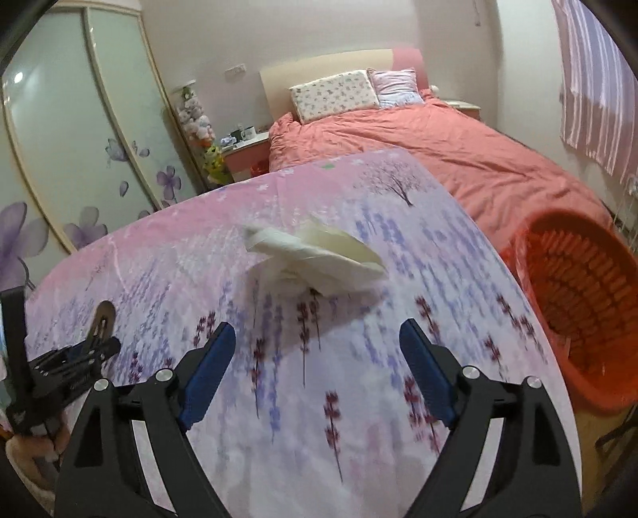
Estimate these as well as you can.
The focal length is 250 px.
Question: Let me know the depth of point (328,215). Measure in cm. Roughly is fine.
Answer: 28 cm

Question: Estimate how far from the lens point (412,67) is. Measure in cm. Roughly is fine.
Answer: 160 cm

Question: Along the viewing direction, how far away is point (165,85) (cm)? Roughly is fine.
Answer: 145 cm

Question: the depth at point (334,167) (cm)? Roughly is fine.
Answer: 38 cm

